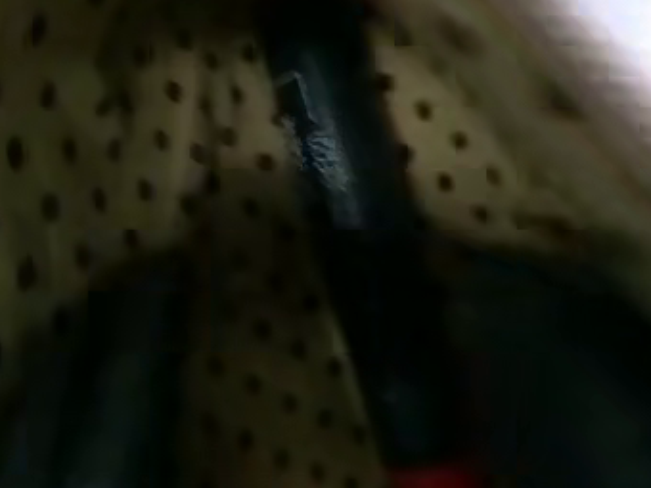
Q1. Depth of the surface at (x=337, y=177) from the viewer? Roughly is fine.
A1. It's 12 centimeters away.

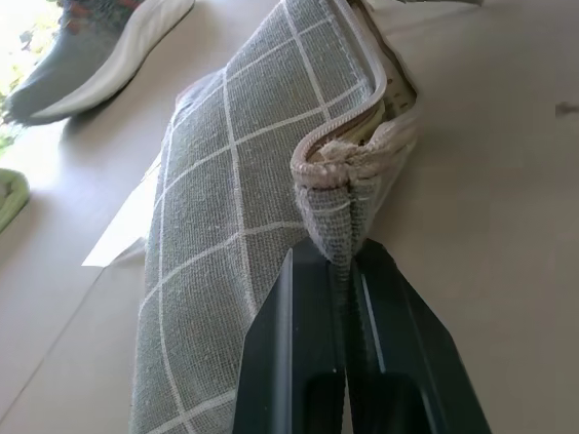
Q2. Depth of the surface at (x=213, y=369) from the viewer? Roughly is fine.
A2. It's 11 centimeters away.

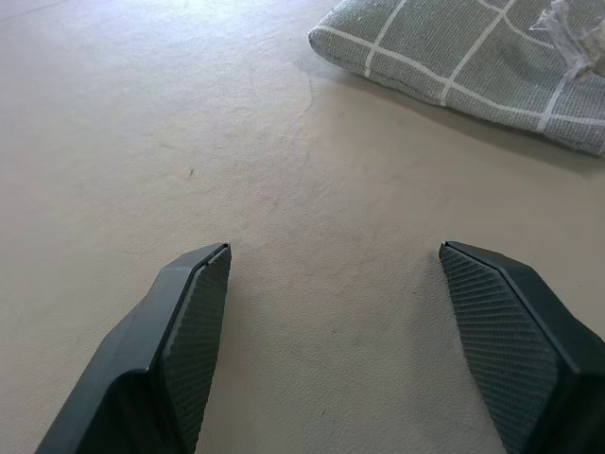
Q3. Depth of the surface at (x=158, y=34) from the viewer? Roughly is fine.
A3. It's 18 centimeters away.

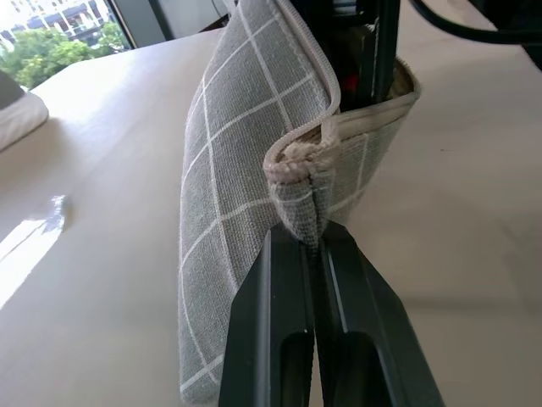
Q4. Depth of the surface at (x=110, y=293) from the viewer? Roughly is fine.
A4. It's 19 centimeters away.

